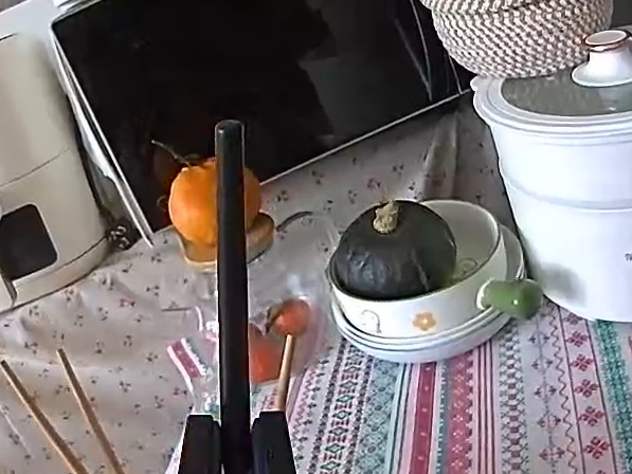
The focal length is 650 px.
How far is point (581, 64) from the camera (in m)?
0.458
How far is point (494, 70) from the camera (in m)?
0.487
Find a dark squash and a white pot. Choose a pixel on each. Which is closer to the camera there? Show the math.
Dark squash: at (396, 251), depth ≈ 50.1 cm
White pot: at (614, 150), depth ≈ 36.6 cm
Comparison: 36.6 < 50.1
Closer to the camera: white pot
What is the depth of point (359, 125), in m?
0.679
